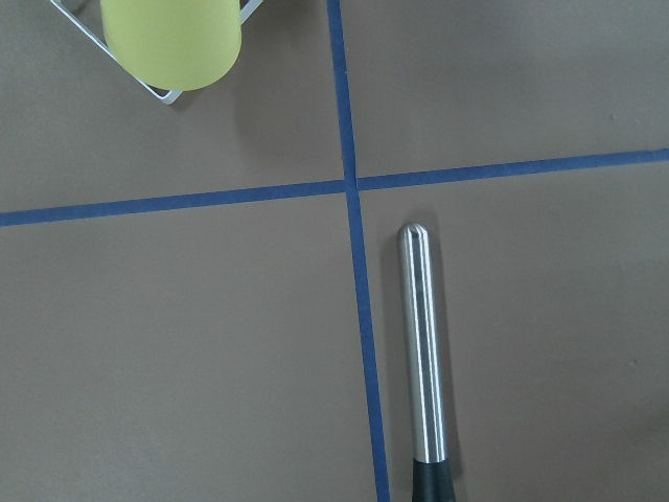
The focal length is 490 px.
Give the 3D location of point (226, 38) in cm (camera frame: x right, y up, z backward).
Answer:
(-6.1, 12.1, -27.2)

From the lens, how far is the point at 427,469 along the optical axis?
0.358 metres

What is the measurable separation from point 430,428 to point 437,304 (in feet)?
0.300

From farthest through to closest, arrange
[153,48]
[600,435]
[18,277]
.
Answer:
[600,435], [18,277], [153,48]

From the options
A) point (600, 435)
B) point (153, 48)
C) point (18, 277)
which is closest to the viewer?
point (153, 48)

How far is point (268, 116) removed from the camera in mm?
363

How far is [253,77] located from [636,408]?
0.391 metres

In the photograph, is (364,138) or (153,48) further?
(364,138)

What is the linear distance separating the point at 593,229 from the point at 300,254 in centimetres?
22.7

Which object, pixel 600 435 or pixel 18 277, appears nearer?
pixel 18 277

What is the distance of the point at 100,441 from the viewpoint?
364 millimetres

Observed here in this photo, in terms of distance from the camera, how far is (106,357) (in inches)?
14.26

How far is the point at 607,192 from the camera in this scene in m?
0.376

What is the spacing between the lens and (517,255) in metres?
0.374

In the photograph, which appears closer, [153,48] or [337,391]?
[153,48]

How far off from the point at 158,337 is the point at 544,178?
12.46 inches

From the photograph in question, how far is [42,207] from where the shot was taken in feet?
1.173

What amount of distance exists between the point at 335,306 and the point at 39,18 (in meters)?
0.304

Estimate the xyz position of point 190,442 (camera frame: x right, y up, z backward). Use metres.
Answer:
(-0.109, -0.143, -0.367)

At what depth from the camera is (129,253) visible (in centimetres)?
36.1

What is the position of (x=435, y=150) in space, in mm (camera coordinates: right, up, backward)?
(76, 79, -369)

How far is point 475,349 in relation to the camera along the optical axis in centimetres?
37.5

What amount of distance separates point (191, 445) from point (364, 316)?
0.162 meters
